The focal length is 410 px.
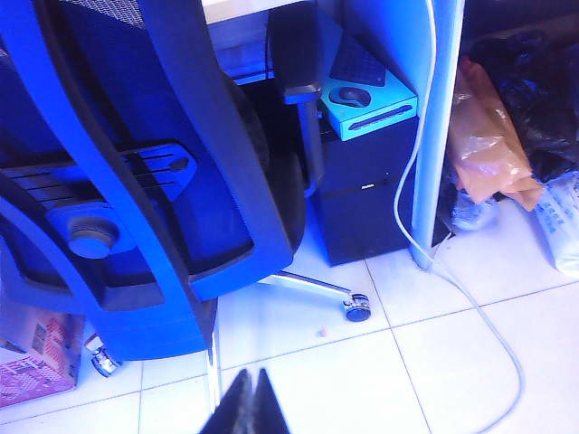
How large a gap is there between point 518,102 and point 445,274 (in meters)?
0.427

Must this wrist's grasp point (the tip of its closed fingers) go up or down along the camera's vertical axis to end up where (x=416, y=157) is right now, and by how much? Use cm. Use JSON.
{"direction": "up", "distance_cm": 14.8}

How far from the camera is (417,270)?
1003 millimetres

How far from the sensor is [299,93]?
0.543m

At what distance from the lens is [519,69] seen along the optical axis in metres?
0.954

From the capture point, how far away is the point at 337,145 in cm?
74.0

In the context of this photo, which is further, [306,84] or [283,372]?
[283,372]

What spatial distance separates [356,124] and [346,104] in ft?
0.166

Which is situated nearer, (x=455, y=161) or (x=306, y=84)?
(x=306, y=84)

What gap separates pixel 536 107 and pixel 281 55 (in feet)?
2.293

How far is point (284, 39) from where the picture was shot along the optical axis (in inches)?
23.21

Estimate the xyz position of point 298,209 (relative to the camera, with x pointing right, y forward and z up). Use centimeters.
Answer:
(0.5, 63.6, 1.0)

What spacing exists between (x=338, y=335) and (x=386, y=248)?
24.2 cm

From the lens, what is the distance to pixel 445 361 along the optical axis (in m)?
0.852

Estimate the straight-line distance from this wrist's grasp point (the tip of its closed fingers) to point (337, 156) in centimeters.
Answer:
68.6

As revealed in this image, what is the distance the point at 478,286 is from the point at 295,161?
557 mm

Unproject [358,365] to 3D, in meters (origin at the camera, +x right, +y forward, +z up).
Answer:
(0.136, 0.875, -0.319)

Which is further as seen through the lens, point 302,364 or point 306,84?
point 302,364

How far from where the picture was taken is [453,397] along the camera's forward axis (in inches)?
31.63

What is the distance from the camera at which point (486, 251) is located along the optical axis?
100.7cm

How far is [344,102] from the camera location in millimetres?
740

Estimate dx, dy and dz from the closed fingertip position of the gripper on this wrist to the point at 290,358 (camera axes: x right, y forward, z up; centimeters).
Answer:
(0.1, 81.5, -27.9)

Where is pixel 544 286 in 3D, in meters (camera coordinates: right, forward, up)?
(0.561, 0.930, -0.159)

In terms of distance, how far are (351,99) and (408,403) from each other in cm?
59.5
